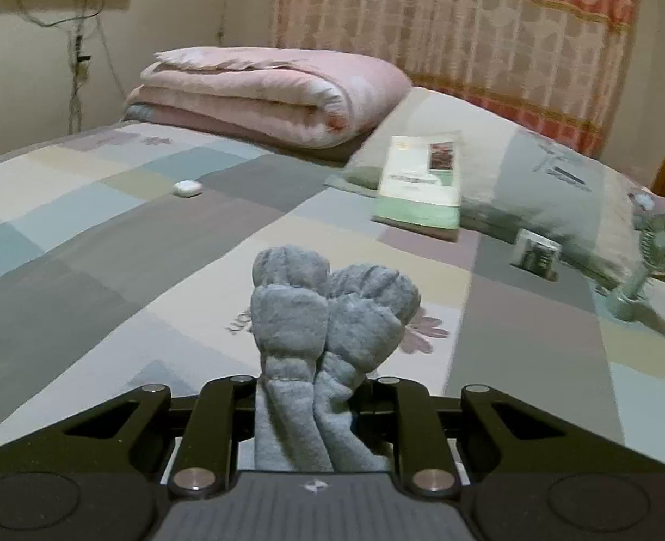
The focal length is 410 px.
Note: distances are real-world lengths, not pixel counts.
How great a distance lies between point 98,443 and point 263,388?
1.71 inches

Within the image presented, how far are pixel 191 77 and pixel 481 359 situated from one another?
1.15 m

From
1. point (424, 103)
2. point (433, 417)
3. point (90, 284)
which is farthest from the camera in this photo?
point (424, 103)

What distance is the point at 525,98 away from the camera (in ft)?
6.79

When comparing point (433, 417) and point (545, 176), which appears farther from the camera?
point (545, 176)

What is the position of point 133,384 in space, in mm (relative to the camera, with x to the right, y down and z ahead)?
(-186, 108, 336)

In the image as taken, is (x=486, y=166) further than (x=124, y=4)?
No

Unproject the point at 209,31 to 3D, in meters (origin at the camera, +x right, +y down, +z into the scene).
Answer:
(-0.781, -1.547, 2.197)

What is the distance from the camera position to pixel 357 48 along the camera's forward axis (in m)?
2.28

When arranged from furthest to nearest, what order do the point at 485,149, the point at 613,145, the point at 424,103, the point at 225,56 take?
the point at 613,145 > the point at 225,56 > the point at 424,103 > the point at 485,149

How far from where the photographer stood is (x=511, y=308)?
0.57 metres

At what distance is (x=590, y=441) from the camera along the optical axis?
0.203ft

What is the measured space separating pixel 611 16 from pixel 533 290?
2222 mm

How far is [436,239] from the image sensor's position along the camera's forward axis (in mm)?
739

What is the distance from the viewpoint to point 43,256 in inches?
19.50

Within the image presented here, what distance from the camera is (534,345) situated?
49.5cm

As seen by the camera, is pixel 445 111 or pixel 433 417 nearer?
pixel 433 417

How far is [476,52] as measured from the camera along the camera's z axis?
6.728 ft

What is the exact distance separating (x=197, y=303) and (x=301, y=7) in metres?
2.53

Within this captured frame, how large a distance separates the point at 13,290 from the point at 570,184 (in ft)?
3.31

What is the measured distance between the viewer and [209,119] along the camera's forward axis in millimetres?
1169

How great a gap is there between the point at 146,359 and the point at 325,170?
72.8cm

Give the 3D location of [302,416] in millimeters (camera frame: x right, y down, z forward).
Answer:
(-7, 33, 88)
